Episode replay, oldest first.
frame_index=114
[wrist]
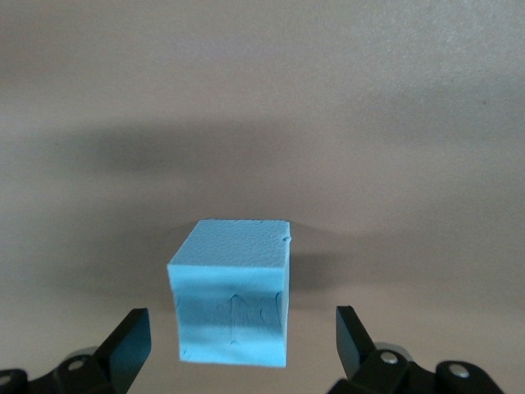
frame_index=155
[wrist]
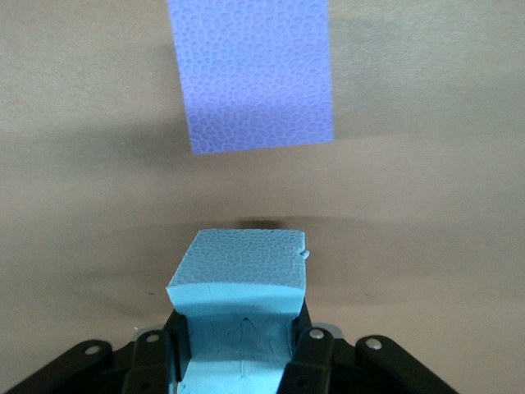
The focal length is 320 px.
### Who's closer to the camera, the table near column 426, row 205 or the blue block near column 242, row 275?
blue block

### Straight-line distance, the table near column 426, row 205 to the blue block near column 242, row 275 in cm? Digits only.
12.0

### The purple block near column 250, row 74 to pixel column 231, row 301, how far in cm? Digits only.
10.1

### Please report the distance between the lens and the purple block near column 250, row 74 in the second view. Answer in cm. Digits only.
14.4

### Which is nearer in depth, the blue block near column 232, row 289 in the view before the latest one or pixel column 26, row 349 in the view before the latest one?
blue block near column 232, row 289 in the view before the latest one

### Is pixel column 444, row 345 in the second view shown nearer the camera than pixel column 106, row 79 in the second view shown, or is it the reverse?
pixel column 106, row 79 in the second view shown

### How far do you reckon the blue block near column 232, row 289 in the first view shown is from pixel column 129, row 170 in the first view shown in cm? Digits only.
10.6

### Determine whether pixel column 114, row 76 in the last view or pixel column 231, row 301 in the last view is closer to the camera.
pixel column 231, row 301 in the last view

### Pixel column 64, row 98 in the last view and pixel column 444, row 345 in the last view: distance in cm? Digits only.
28.8

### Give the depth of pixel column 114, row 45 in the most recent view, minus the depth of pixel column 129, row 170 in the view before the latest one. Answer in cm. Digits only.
-3.0

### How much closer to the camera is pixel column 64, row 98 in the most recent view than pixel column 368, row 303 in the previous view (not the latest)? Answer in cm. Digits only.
3.3

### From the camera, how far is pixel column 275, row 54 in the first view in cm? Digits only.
16.9

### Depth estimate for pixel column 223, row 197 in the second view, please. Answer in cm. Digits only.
19.2

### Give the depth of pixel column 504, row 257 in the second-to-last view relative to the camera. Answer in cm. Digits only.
19.1

